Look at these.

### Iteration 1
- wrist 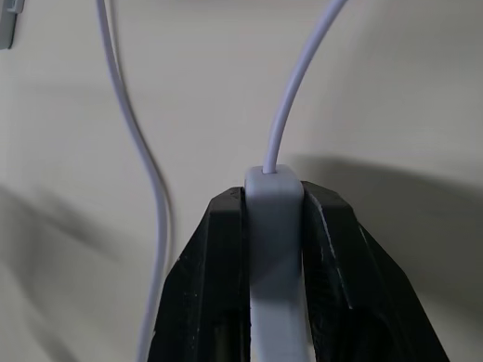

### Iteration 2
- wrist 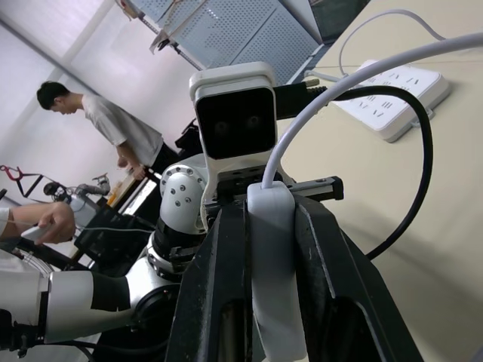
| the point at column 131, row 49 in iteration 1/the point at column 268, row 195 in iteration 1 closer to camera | the point at column 268, row 195 in iteration 1 |
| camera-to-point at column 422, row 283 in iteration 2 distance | 9.1 inches |
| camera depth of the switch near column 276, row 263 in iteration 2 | 3.4 inches |
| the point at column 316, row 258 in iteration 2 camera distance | 2.6 inches |
